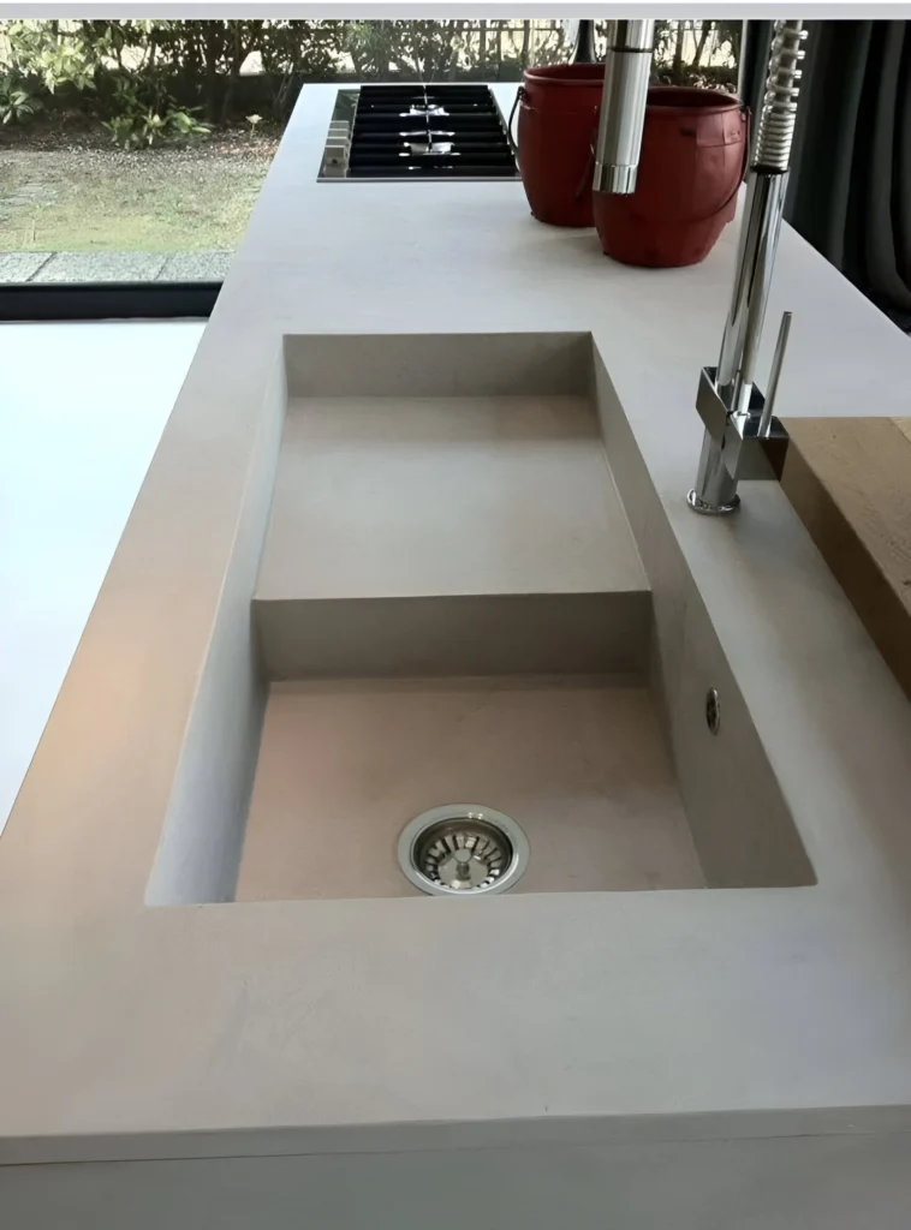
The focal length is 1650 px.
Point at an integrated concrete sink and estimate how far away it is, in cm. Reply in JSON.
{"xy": [469, 644], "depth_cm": 159.6}
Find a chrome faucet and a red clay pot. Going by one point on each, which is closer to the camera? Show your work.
Chrome faucet: at (736, 371), depth ~ 143.3 cm
Red clay pot: at (678, 180), depth ~ 197.4 cm
Comparison: 143.3 < 197.4
Answer: chrome faucet
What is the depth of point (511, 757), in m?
1.527
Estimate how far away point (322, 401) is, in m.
1.965
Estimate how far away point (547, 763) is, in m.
1.521
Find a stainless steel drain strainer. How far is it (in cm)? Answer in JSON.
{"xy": [463, 851], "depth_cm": 144.6}
